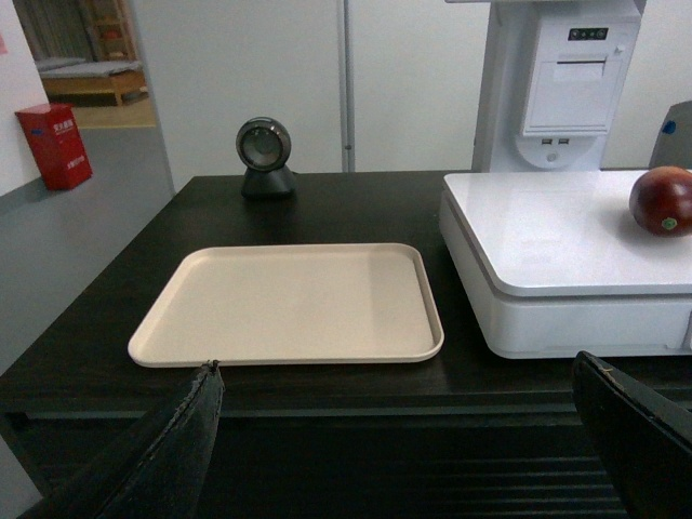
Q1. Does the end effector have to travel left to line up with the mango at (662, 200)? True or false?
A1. false

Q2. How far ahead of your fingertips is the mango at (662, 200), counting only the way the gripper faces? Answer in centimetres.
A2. 29 centimetres or so.

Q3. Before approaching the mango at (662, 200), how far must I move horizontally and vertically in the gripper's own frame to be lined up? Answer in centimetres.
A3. Go 27 centimetres to the right and 8 centimetres down.

